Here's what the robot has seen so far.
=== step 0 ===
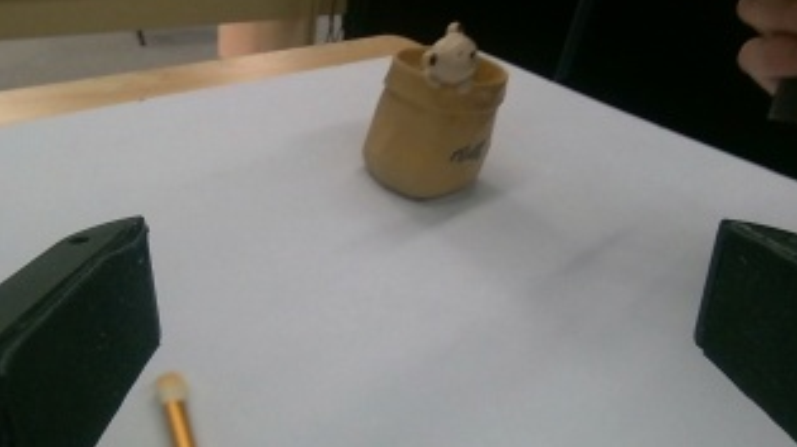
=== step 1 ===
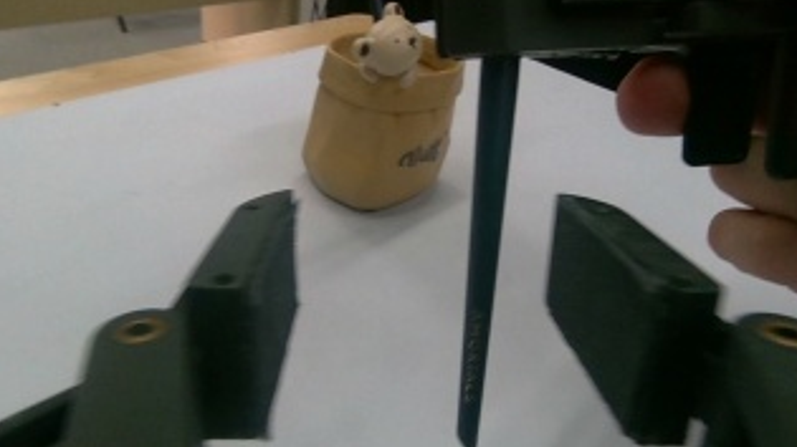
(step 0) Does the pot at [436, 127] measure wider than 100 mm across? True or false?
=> False
